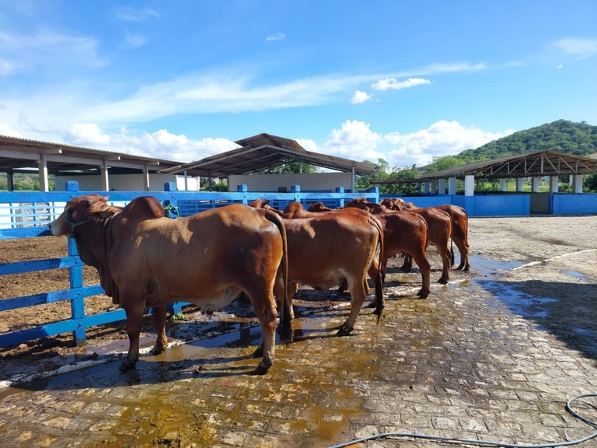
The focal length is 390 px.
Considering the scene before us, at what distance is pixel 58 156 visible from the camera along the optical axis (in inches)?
860

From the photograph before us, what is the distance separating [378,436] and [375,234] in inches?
113

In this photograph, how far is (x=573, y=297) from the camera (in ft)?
22.5

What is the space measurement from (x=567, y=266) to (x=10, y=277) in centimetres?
1290

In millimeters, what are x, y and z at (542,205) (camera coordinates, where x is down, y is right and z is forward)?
(-1474, 19669, 31641)

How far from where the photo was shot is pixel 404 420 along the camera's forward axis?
320 cm

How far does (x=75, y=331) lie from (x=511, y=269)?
30.1 feet

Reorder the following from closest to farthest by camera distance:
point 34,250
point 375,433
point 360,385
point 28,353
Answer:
point 375,433 < point 360,385 < point 28,353 < point 34,250

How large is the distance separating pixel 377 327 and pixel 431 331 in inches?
28.3

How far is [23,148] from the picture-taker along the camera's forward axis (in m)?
19.7

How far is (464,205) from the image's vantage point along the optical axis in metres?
29.0

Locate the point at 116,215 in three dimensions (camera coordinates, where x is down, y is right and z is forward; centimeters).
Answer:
(-9, -211, 455)

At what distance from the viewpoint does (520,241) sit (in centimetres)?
1451

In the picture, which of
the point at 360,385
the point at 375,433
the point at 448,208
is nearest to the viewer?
the point at 375,433

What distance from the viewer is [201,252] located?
4129 mm

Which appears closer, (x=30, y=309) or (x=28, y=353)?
(x=28, y=353)

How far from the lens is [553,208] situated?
2980cm

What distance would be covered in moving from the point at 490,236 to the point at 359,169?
8.60 meters

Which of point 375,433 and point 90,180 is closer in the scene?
point 375,433

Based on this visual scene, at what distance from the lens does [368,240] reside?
5316 mm

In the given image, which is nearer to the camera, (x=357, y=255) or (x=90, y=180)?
(x=357, y=255)

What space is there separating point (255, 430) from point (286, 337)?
1.64 meters

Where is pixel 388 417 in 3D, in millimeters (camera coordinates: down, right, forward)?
(1605, 746, 3258)
